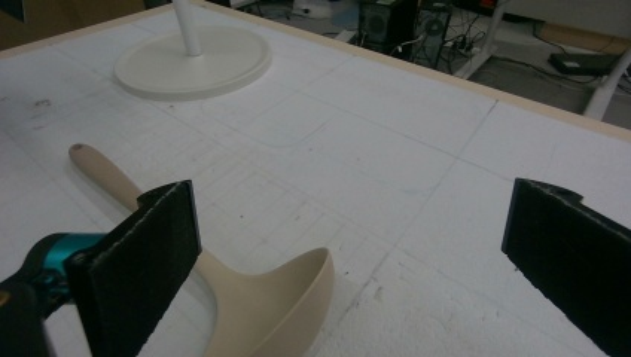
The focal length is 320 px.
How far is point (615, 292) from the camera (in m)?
0.06
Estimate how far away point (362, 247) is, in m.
0.24
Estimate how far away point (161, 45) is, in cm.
47.2
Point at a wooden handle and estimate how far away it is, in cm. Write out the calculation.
Position in the image: (95, 165)
Edge pixels: (99, 183), (114, 165)
Apparent size = √((114 − 99)² + (183 − 165)²) = 23 px
Physical size ≈ 2.0 cm
Depth = focal length × physical size ÷ apparent size = 320 × 2.0 ÷ 23 = 27.8 cm
